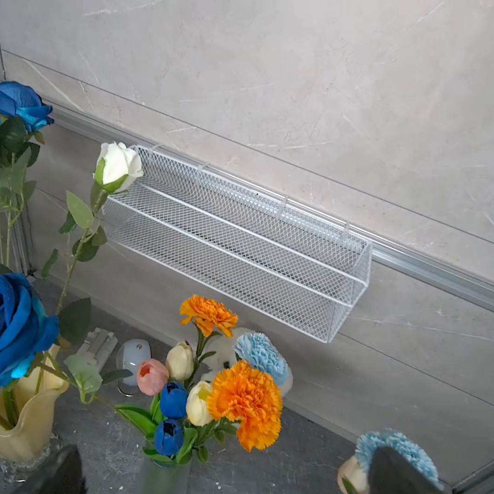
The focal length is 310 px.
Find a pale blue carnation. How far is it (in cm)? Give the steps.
Position in the image: (254, 348)
Endpoints: (239, 336), (289, 373)
Apparent size = sqrt((289 - 239)**2 + (373 - 336)**2) = 62 px
Actual size ~ 6.9 cm
Depth = focal length * actual size / apparent size = 310 * 6.9 / 62 = 34.5 cm
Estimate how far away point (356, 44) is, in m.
0.389
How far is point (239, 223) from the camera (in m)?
0.548
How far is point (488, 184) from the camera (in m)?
0.409
